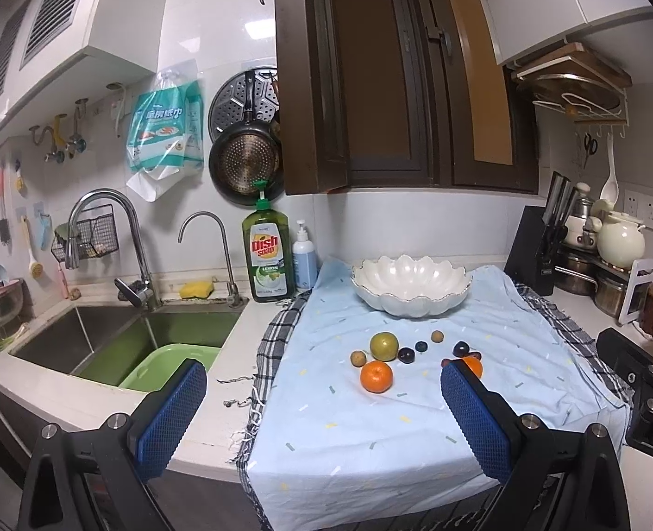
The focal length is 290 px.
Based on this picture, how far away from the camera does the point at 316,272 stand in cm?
74.3

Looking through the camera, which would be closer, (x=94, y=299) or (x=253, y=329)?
(x=253, y=329)

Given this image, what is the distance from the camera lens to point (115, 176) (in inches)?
26.98

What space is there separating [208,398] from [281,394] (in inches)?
4.54

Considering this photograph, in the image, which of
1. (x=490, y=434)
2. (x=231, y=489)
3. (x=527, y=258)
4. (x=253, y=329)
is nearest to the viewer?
(x=490, y=434)

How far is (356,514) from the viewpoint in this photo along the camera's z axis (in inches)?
10.09

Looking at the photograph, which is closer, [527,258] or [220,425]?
[220,425]

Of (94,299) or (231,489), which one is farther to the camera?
(94,299)

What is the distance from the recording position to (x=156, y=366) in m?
0.654

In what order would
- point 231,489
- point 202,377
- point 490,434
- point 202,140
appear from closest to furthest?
1. point 490,434
2. point 202,377
3. point 231,489
4. point 202,140

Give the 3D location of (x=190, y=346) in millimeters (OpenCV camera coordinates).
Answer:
(-386, 226, 715)

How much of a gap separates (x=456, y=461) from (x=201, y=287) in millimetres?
740

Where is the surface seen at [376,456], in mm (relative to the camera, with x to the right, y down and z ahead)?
(57, 212, 263)

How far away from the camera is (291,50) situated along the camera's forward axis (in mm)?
380

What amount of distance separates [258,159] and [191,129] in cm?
21.3

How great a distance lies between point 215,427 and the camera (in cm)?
31.1

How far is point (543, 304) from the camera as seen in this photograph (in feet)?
1.813

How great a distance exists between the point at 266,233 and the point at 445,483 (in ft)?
1.935

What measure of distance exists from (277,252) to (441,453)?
0.534 meters

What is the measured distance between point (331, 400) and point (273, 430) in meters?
0.092

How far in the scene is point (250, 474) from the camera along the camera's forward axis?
0.250 metres

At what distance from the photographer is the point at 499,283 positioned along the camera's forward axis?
668mm

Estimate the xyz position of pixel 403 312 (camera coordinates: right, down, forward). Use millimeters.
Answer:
(152, 93, 544)
